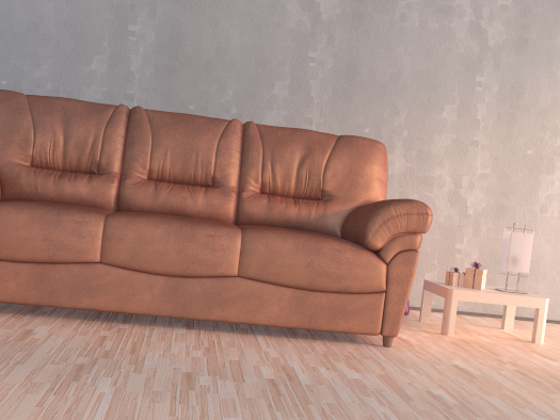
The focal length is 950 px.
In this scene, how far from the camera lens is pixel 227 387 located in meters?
2.88

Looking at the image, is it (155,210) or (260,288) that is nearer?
(260,288)

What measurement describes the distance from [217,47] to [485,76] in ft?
5.43

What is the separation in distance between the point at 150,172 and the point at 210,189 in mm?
296

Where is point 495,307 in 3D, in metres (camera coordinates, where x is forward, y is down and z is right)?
(5.90, 0.62, 1.37)

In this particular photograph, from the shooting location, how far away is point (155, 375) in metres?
2.96

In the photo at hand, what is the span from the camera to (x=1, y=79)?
560 centimetres

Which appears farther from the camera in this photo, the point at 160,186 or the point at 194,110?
the point at 194,110

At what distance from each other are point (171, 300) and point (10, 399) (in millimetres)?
1519

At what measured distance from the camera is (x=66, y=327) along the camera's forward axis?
3744mm

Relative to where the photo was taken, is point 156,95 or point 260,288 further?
point 156,95

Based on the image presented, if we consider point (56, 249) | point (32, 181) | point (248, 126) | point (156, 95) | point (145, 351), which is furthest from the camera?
point (156, 95)

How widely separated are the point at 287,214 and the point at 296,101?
4.42ft

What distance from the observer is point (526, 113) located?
19.3 ft

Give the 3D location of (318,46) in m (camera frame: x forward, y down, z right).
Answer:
(5.76, -0.98, 0.24)

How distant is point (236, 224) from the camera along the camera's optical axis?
15.2 ft

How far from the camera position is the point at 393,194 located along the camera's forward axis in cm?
582

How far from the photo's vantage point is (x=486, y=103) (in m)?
5.86

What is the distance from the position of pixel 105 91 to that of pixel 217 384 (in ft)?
10.2

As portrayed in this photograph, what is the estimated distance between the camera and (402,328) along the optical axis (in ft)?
15.8

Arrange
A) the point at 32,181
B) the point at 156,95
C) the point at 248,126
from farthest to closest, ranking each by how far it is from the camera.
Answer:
the point at 156,95, the point at 248,126, the point at 32,181

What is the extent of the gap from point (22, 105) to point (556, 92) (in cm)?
321

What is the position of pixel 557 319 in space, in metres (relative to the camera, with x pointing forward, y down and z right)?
(5.94, 0.70, 1.79)
